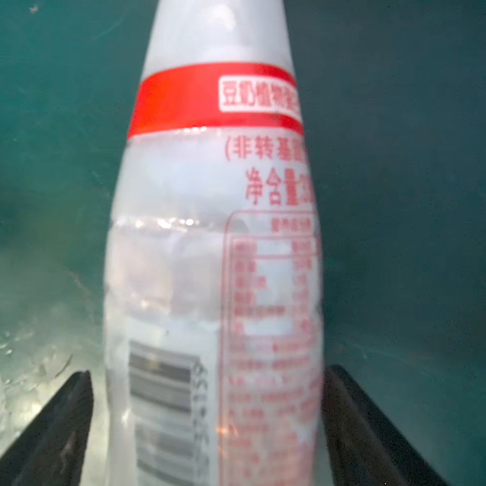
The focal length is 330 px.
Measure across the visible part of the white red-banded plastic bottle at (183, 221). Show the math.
Real size ≈ 4.7 cm
Edges: (110, 221), (318, 221)
Apparent size = 318 - 110 = 208 px
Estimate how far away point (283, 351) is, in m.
0.065
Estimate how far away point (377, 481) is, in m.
0.058
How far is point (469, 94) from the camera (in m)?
0.101
